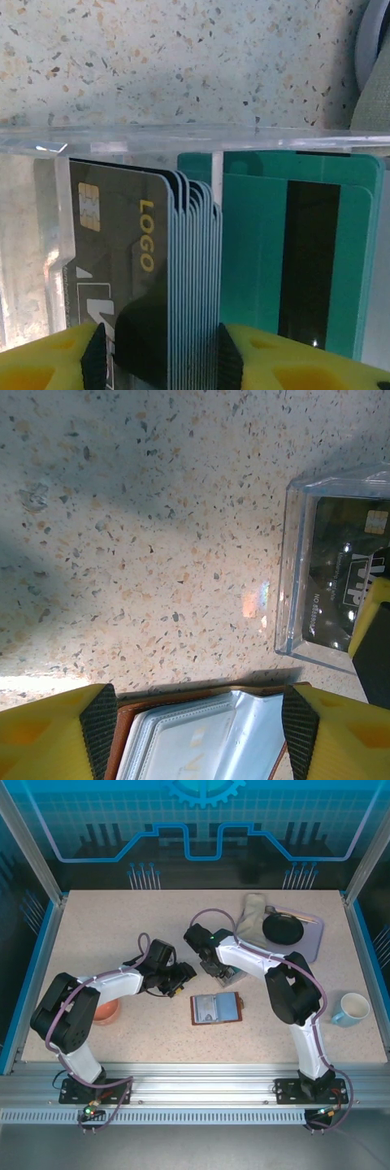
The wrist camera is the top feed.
Estimate depth: the point at (193, 63). Don't use digits.
thirteen centimetres
Need the farther of the point at (269, 300) and the point at (388, 373) from the camera.
the point at (269, 300)
Of the point at (69, 251) and the point at (302, 29), which one is farther from the camera?
the point at (302, 29)
